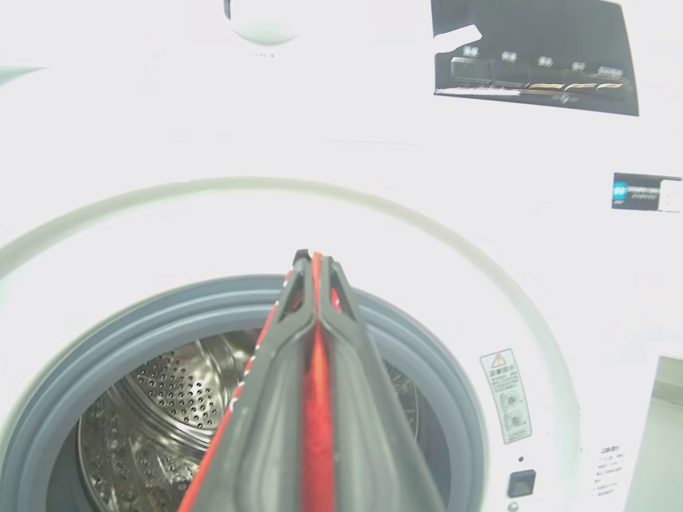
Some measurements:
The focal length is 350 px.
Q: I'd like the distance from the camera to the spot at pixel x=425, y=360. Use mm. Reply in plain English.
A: From where the picture was taken, the spot at pixel x=425, y=360 is about 252 mm away.
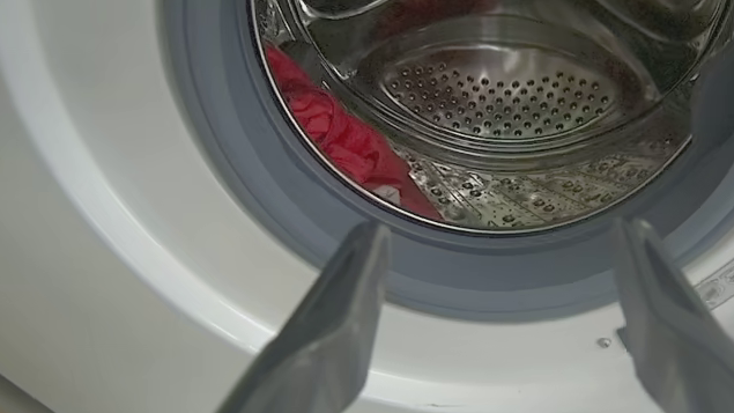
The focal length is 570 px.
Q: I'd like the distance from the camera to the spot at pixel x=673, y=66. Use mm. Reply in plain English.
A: From where the picture was taken, the spot at pixel x=673, y=66 is about 624 mm away.
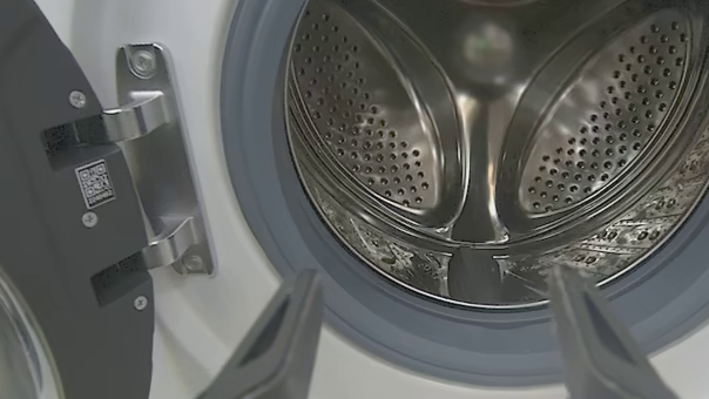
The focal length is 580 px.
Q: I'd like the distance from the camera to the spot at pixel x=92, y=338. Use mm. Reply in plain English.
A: From where the picture was taken, the spot at pixel x=92, y=338 is about 314 mm away.
